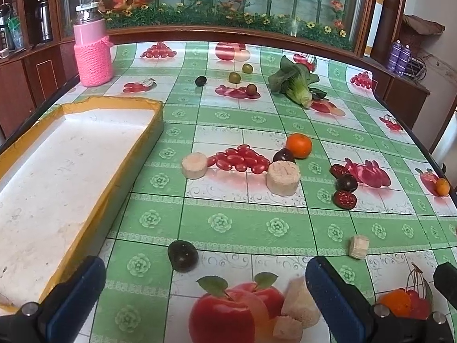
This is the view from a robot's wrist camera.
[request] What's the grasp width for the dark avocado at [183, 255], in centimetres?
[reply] Probably around 2.4 centimetres.
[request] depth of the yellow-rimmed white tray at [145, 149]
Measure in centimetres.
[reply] The yellow-rimmed white tray at [145, 149] sits about 26.8 centimetres away.
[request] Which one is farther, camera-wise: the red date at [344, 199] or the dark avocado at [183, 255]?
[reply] The red date, by depth.
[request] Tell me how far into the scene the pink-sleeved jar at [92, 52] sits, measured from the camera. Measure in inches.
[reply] I'd say 15.4 inches.
